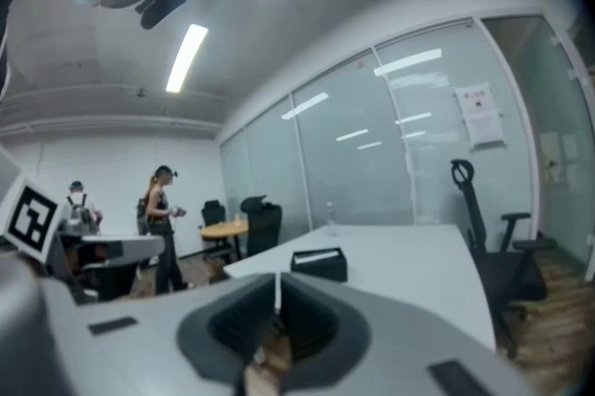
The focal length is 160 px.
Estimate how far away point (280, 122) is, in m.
2.08
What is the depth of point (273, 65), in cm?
205.3
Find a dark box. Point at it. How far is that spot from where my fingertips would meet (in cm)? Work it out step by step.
Where the fingertips would meet: at (267, 270), depth ~ 10.7 cm
Dark box: at (318, 264), depth ~ 51.5 cm
Ahead = object depth - fingertip depth = 51.5 - 10.7 = 40.8 cm
Right of the fingertips ~ 15.0 cm
Down from the fingertips ~ 18.3 cm
Straight-line distance = sqrt(ahead**2 + right**2 + down**2) = sqrt(40.8**2 + 15.0**2 + 18.3**2) = 47.2 cm
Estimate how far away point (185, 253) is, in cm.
295.6
